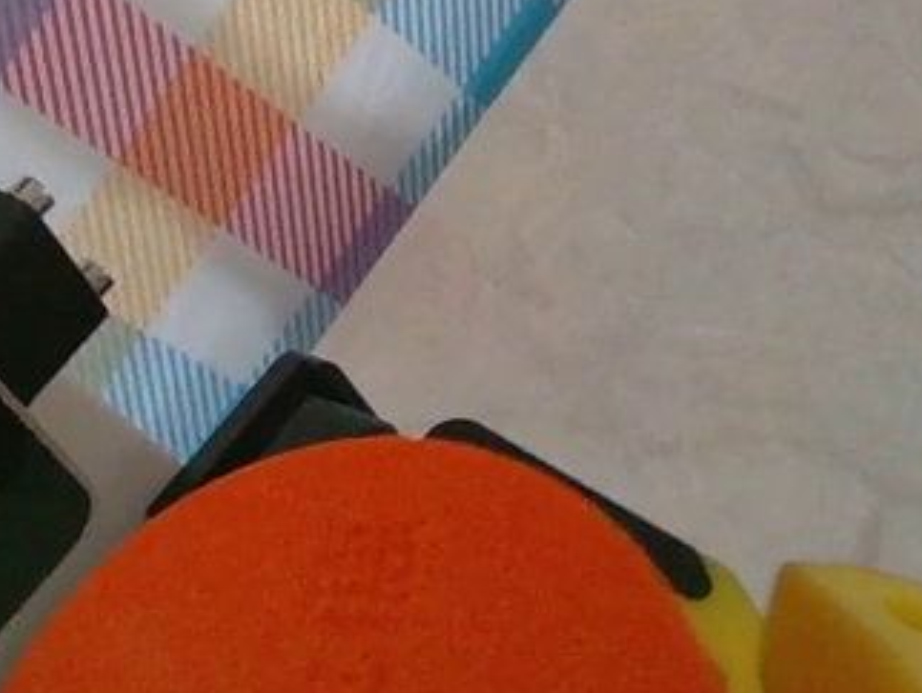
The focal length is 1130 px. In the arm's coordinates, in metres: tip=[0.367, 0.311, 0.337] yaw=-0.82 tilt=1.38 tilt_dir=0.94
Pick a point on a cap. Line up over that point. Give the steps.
Cap: at (353, 660)
Going straight down, the gripper lands at: (356, 628)
Offset right in the picture ≈ 0.015 m
Offset up in the picture ≈ -0.014 m
Picture right, in the arm's axes = (cos(yaw), sin(yaw)) = (cos(-0.82), sin(-0.82)) = (0.682, -0.731)
Picture up, in the arm's axes = (-sin(yaw), cos(yaw)) = (0.731, 0.682)
Move = offset right × picture right + offset up × picture up = 0.015 × (0.682, -0.731) + (-0.014) × (0.731, 0.682) = (0.000, -0.021) m
New position = tip + move = (0.367, 0.311) + (0.000, -0.021) = (0.367, 0.290) m
Distance to move = √(0.000² + (-0.021)²) = 0.021 m
Lined up before moving (within 0.02 m)? 0.021 ≥ 0.02, so no
